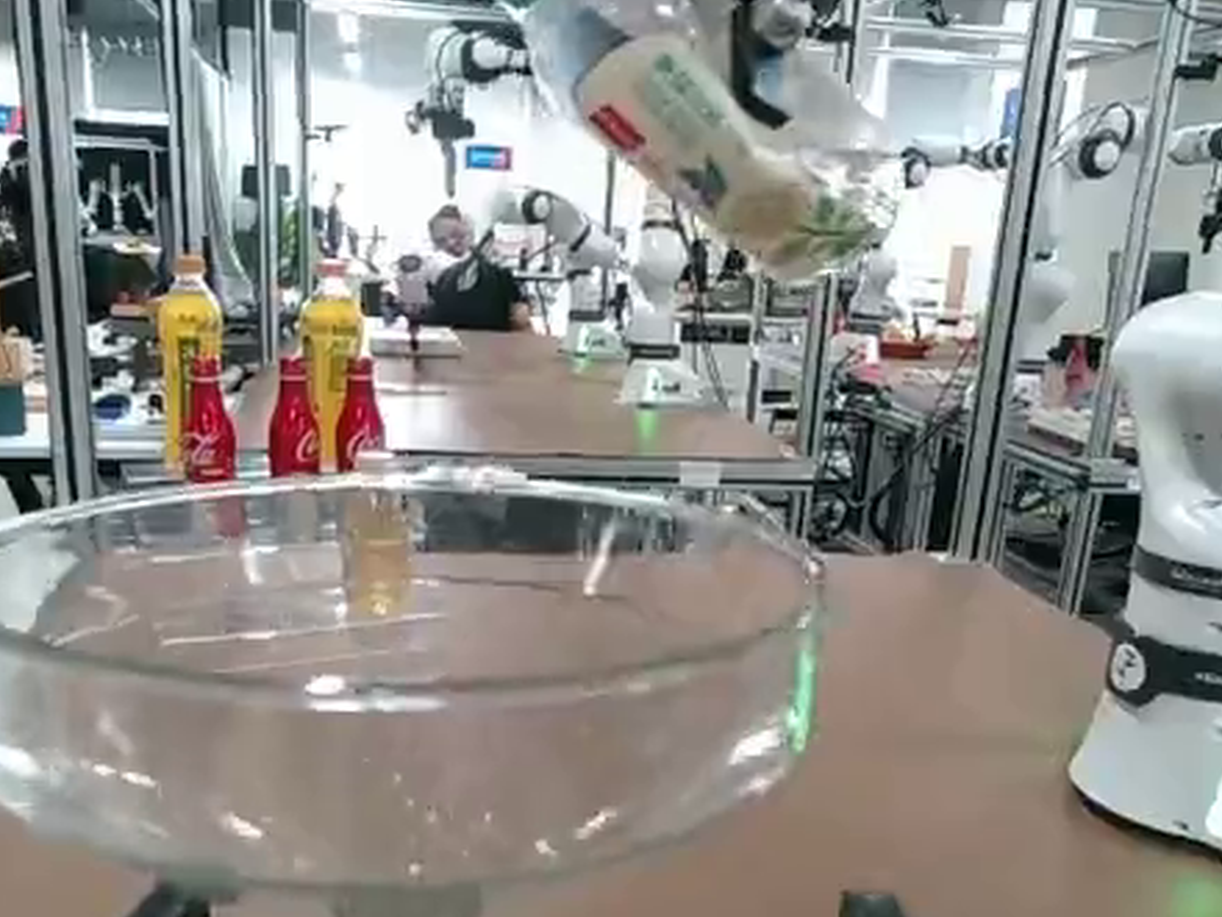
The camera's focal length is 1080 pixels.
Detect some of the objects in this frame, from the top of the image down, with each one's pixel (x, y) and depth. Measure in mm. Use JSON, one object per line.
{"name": "yellow juice bottle", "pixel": [190, 315], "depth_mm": 1081}
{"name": "yellow juice bottle", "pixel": [331, 320], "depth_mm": 1050}
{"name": "red bottle", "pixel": [293, 423], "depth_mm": 1082}
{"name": "red bottle", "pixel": [209, 434], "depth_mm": 1122}

